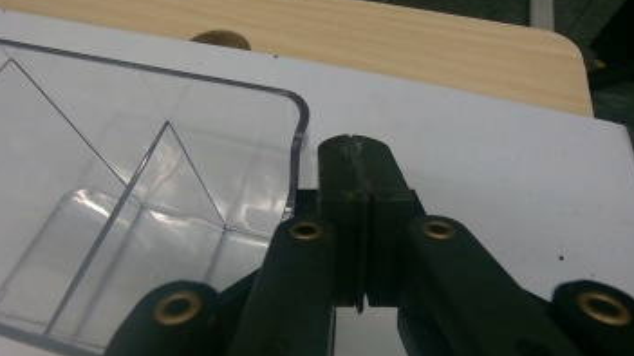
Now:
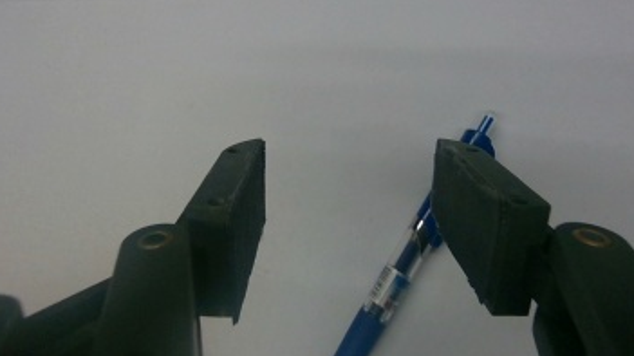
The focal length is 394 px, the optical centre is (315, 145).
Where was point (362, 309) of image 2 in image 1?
out of view
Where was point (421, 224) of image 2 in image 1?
out of view
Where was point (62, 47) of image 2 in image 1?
out of view
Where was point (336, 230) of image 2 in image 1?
out of view
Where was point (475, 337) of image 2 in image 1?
out of view
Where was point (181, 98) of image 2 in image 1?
out of view
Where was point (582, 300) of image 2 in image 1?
on the gripper
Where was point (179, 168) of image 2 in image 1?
out of view
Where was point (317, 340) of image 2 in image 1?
out of view
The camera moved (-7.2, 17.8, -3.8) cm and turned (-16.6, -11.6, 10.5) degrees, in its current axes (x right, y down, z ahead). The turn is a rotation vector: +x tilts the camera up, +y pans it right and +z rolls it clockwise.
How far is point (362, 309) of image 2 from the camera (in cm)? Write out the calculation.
In image 1: out of view, so can't triangulate
Depth ≈ 15.8 cm
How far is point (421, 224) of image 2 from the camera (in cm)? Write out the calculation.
In image 1: out of view, so can't triangulate
Depth ≈ 16.1 cm
